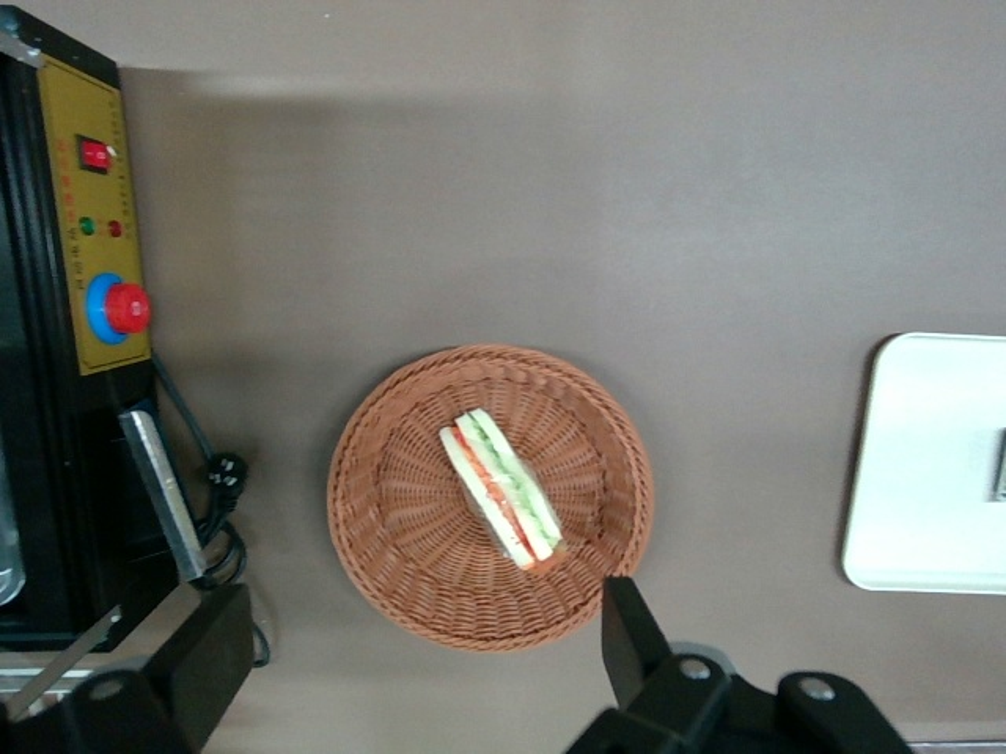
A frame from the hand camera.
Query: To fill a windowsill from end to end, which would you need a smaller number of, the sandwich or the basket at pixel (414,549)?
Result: the basket
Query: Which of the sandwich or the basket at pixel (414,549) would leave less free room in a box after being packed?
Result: the basket
